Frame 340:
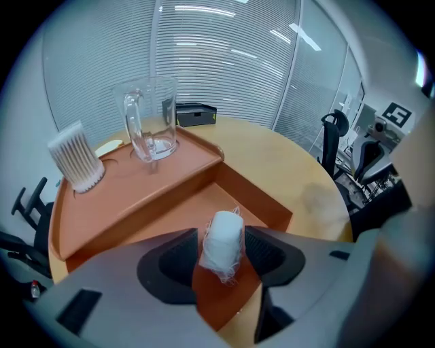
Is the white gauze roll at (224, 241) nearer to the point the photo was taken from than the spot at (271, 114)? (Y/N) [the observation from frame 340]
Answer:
Y.
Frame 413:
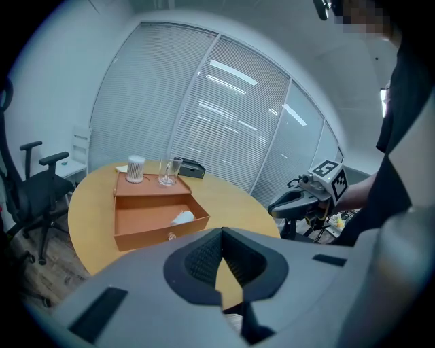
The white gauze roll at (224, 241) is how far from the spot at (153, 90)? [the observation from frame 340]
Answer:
6.6in.
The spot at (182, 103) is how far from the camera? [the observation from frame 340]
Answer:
20.0in.
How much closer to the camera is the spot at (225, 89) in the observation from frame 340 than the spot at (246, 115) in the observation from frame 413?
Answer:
15.3in.
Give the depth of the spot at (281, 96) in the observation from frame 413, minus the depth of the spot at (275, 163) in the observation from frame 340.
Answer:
28.7in.
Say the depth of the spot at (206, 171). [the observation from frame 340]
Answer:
5.6in.
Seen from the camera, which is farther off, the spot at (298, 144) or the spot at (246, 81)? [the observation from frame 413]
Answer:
The spot at (298, 144).
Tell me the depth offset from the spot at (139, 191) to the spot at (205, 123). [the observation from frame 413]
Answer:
28.0in.
